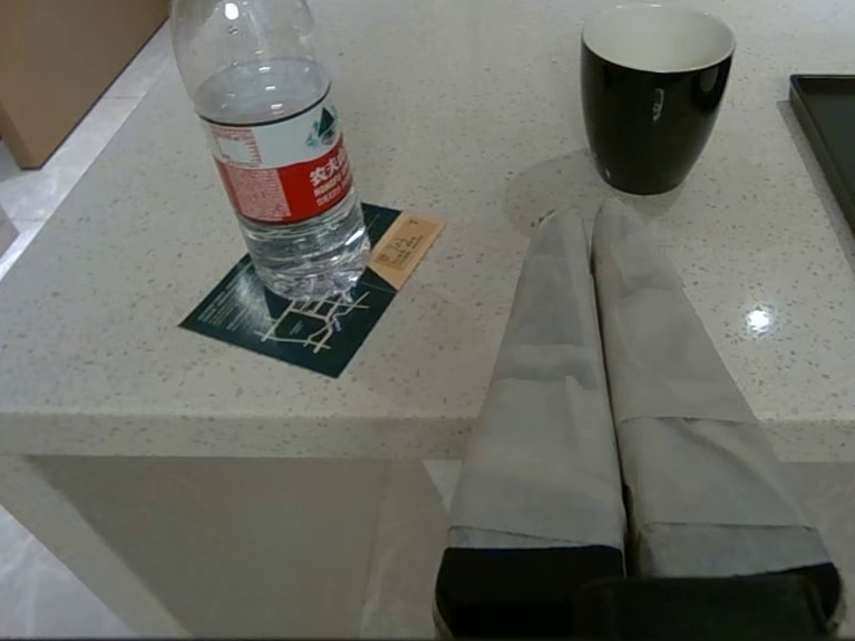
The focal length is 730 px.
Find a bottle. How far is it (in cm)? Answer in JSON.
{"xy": [240, 17], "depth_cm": 29.8}
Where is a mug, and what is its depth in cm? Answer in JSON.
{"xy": [657, 47], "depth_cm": 47.0}
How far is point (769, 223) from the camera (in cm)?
45.1
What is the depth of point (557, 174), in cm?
48.8
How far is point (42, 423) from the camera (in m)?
0.355
